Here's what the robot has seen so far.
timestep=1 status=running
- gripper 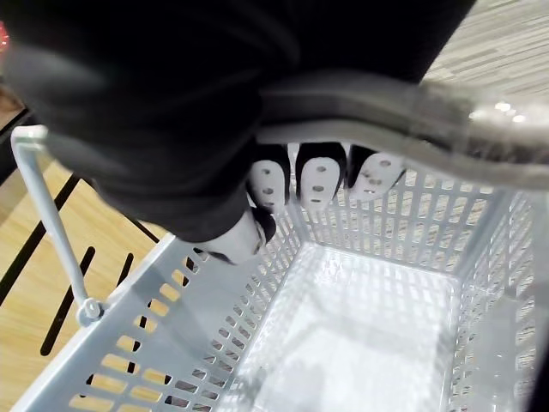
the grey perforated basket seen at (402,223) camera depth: 0.284 m
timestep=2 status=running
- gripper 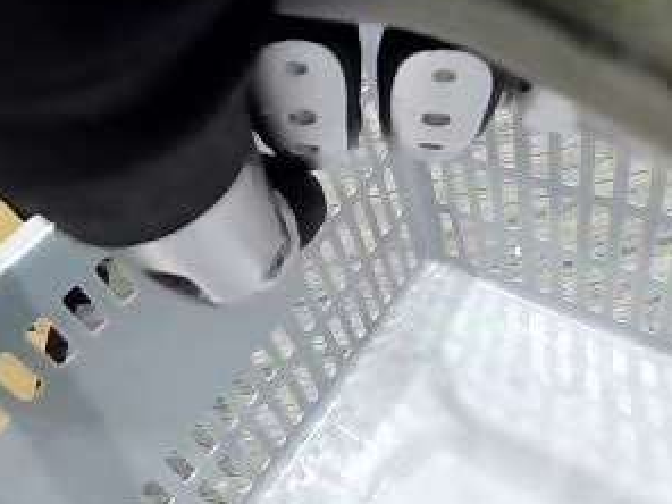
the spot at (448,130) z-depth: 0.100 m
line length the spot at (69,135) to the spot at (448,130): 0.055 m
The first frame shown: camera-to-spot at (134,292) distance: 0.169 m
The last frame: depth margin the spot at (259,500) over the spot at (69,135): 0.265 m
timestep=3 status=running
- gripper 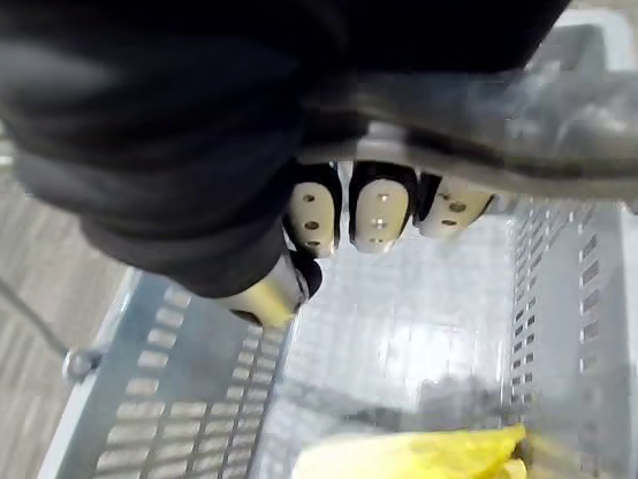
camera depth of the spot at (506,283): 0.322 m
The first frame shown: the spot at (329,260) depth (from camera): 0.369 m
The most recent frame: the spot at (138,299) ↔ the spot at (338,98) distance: 0.186 m
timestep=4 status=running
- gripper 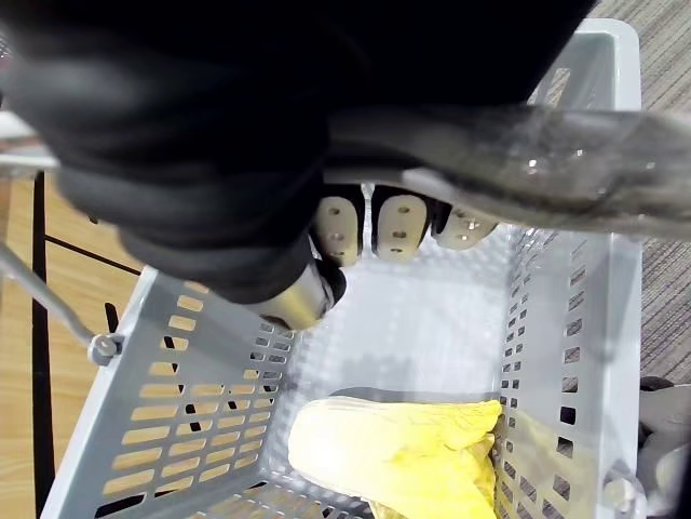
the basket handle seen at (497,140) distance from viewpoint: 0.057 m
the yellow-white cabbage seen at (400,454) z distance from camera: 0.270 m
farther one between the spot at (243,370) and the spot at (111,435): the spot at (243,370)
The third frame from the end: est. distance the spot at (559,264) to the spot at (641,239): 0.048 m
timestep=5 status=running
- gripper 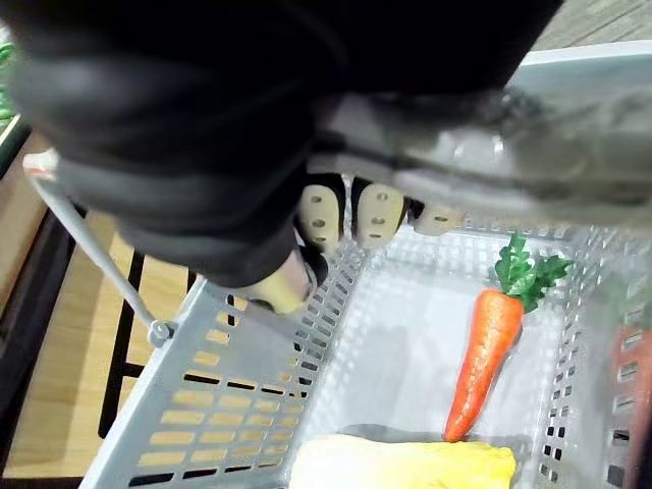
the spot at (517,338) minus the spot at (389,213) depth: 0.180 m
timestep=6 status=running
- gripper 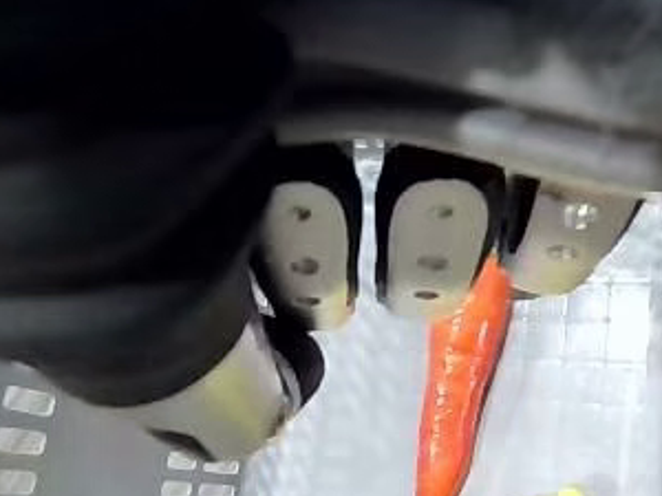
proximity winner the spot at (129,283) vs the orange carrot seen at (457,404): the spot at (129,283)
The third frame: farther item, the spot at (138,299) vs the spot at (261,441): the spot at (261,441)
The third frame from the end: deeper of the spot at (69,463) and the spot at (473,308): the spot at (473,308)
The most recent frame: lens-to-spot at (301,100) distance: 0.067 m
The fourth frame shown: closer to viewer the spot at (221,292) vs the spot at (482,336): the spot at (221,292)
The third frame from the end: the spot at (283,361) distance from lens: 0.357 m
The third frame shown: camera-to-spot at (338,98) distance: 0.062 m
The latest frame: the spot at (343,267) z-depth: 0.105 m
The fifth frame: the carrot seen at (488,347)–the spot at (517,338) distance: 0.033 m
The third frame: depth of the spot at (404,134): 0.064 m
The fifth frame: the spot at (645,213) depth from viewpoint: 0.052 m
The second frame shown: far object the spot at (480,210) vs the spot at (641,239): the spot at (480,210)
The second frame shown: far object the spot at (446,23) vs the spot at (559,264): the spot at (559,264)
